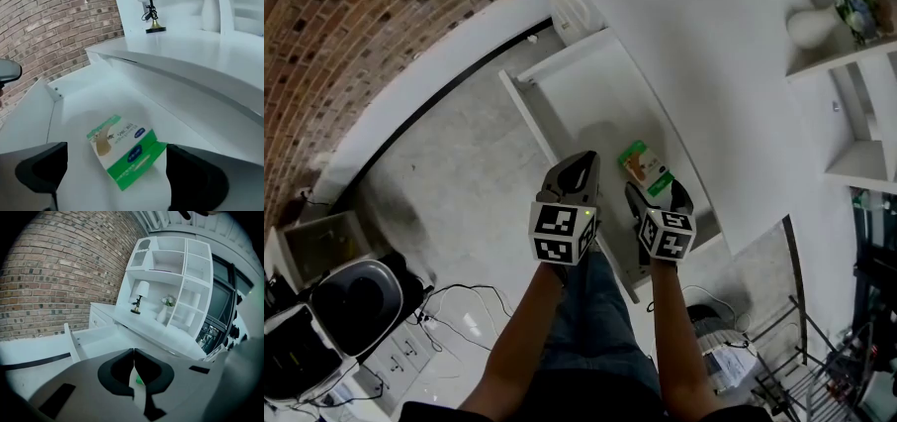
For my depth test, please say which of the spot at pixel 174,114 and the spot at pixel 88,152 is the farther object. Probably the spot at pixel 174,114.
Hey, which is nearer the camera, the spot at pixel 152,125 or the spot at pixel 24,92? The spot at pixel 152,125 is in front.
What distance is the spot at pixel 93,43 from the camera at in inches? Approximately 28.2 in.
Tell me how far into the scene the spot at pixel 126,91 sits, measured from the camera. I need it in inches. It's about 12.3 in away.
